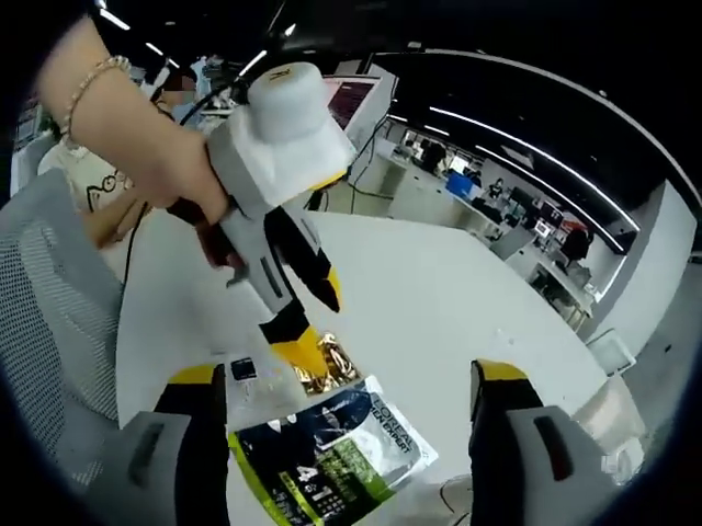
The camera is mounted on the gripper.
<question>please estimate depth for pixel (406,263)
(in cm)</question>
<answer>49.3 centimeters</answer>
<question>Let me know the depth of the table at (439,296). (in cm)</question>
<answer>42.5 centimeters</answer>
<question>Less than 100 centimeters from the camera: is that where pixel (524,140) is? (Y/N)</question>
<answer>N</answer>
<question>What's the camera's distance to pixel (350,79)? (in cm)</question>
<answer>51.6 centimeters</answer>
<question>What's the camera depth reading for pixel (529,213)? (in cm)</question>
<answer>375.1 centimeters</answer>
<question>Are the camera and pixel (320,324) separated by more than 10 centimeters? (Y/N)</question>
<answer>Y</answer>
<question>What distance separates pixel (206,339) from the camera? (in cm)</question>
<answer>19.6 centimeters</answer>
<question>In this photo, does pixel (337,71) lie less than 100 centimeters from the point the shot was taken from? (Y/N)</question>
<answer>N</answer>
